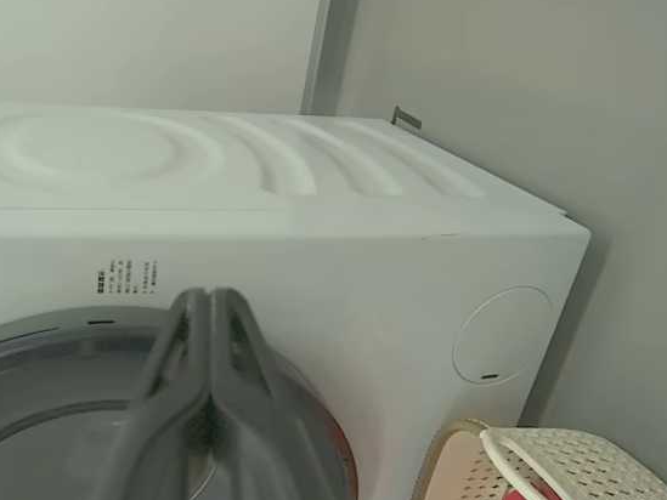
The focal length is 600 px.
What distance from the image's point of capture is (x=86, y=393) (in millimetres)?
426

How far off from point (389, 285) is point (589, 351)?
0.246 m

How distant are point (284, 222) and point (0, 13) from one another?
2.195 feet

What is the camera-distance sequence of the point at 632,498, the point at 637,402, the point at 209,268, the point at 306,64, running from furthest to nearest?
the point at 306,64 > the point at 637,402 > the point at 632,498 > the point at 209,268

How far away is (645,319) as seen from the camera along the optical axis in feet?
1.949

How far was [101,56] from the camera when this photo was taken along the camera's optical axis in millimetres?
909

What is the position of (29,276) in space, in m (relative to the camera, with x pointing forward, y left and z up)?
(0.401, 0.221, -0.017)

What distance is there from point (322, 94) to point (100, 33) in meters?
0.386

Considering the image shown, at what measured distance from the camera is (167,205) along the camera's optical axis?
46.6 centimetres

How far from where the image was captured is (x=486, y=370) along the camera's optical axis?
1.845 feet

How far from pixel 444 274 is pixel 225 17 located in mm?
644

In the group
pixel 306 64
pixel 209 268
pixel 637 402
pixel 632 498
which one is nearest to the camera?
pixel 209 268

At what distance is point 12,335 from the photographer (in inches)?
15.93

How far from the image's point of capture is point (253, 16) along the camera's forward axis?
0.969m

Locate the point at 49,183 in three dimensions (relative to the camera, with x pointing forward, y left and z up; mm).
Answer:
(467, 237, 59)

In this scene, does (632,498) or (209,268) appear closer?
(209,268)

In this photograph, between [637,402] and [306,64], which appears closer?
[637,402]

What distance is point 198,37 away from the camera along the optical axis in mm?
951

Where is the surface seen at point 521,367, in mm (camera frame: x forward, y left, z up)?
(572, -162, -105)

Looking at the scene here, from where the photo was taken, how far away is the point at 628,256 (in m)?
0.598

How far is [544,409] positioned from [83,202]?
1.602 feet

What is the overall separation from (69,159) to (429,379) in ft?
1.247
